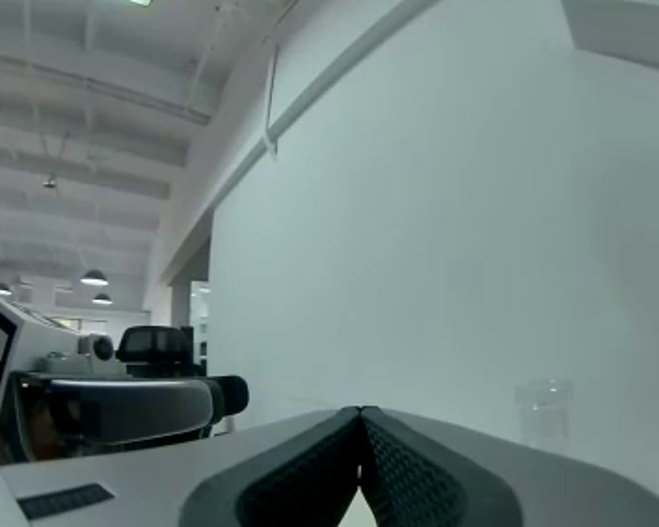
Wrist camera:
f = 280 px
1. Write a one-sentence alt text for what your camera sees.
A low view past dark gripper fingers shows a white wall, a clear container at the right, a black office chair at the left and a high white ceiling with hanging lamps.
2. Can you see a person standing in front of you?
No, there is no person standing in view.
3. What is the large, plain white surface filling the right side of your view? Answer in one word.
Wall
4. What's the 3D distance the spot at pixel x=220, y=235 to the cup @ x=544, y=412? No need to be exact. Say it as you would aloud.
One thousand nine hundred seventy-eight millimetres.
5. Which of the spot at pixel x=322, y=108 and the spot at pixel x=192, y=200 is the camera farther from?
The spot at pixel x=192, y=200.
